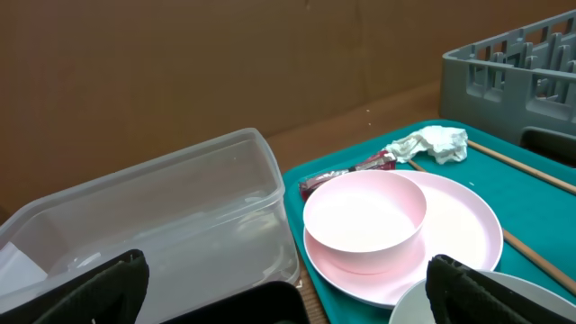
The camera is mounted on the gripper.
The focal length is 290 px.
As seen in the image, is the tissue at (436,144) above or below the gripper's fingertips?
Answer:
above
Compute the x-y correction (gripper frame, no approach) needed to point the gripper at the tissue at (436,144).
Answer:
right: 0.197 meters, down: 0.076 meters
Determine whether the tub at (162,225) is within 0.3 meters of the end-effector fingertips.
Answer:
no
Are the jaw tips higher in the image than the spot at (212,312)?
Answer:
yes
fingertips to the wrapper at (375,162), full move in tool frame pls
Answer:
right: 0.116 meters, down: 0.098 meters, forward: 0.278 meters
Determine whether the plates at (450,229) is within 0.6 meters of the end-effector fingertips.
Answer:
yes
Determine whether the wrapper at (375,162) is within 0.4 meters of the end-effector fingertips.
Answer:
yes
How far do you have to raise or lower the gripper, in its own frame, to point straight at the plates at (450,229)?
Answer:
down: 0.114 meters
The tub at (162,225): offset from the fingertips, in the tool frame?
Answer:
left: 0.185 meters, down: 0.198 meters, forward: 0.272 meters
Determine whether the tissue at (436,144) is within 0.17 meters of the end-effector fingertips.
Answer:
no
